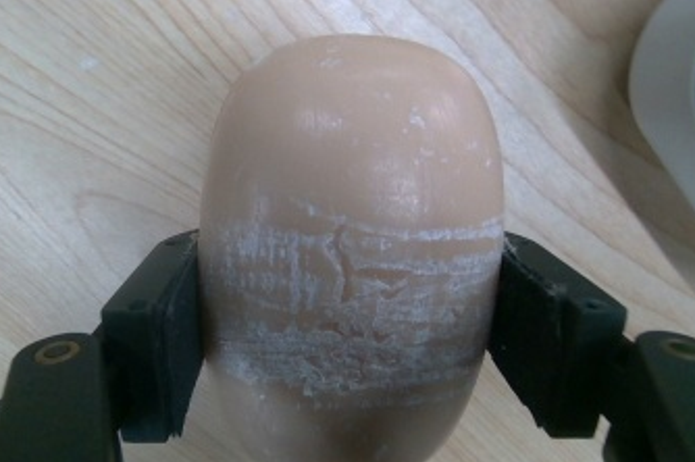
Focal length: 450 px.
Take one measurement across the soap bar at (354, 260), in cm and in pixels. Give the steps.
Actual size ~ 5.1 cm
Opposite edges: (200, 260), (500, 260)
Apparent size = 500 - 200 = 300 px
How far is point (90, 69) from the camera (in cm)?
10.7
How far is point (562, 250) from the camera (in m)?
0.13
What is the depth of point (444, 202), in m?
0.07
